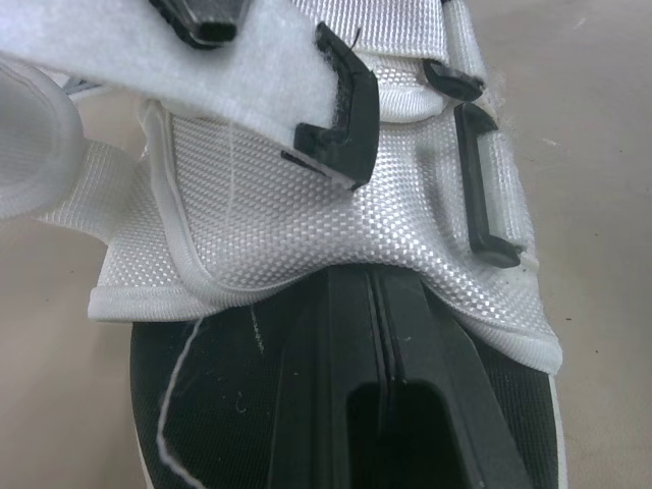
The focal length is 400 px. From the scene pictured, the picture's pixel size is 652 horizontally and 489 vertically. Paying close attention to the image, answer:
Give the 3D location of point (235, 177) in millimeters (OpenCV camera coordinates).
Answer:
(-20, -14, 88)

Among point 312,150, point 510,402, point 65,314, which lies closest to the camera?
point 312,150

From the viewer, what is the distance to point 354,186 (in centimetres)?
7.4

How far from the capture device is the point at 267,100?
5.7 centimetres

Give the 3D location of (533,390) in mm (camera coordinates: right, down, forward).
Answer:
(44, 31, 84)

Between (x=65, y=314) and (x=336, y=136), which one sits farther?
(x=65, y=314)

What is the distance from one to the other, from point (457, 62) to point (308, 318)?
0.225 feet

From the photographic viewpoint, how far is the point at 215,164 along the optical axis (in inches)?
3.66

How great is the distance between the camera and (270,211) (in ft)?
0.262

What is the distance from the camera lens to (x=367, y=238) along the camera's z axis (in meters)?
0.072

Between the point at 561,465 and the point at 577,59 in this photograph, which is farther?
the point at 577,59

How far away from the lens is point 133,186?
0.108 metres

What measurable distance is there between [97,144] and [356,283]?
8.1cm

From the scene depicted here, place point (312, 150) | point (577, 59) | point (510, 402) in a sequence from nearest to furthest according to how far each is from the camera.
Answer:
point (312, 150)
point (510, 402)
point (577, 59)

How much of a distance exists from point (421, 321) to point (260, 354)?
0.038 metres

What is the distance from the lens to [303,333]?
0.218 feet

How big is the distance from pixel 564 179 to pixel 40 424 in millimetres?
161

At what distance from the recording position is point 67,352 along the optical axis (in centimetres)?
10.9

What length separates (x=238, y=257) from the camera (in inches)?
3.14

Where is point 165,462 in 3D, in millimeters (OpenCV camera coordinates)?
(-32, 43, 78)

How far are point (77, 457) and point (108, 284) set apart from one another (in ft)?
0.129

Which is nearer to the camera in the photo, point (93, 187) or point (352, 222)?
point (352, 222)

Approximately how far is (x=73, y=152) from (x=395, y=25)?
0.081 meters
